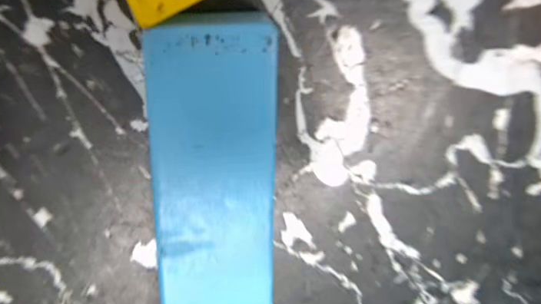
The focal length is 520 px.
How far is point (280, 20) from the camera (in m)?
0.125
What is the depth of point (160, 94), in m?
0.111
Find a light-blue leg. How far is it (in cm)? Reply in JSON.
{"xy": [214, 196], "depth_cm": 12.1}
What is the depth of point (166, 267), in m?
0.126
